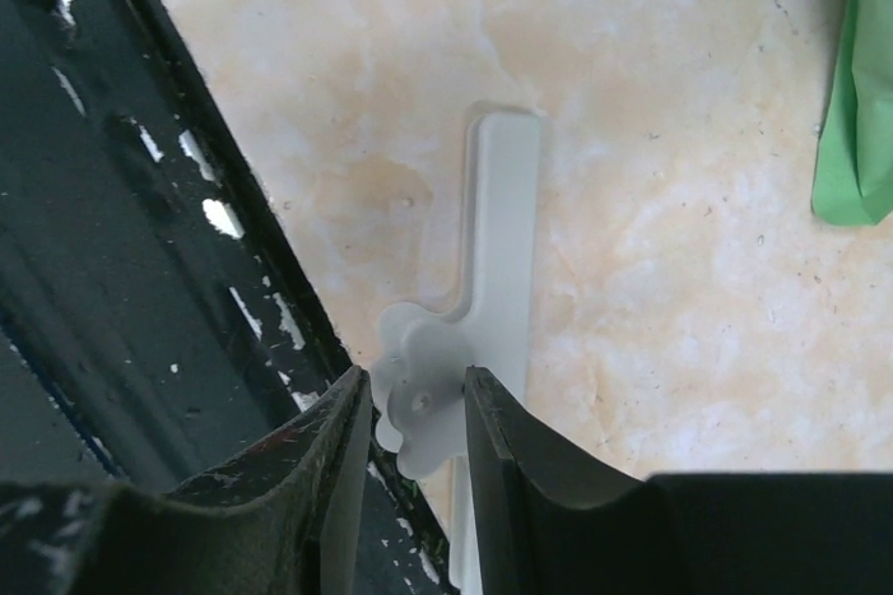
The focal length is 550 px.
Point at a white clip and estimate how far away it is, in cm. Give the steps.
Location: (436, 344)
Edge pixels: (383, 344), (526, 360)
Apparent span = sqrt((526 - 383)**2 + (360 - 344)**2) = 144 px
Actual span ~ 4.3 cm
Distance = focal length * actual span / apparent span = 550 * 4.3 / 144 = 16.4 cm
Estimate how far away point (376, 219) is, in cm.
15.0
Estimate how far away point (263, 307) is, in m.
0.148
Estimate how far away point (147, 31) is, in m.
0.128
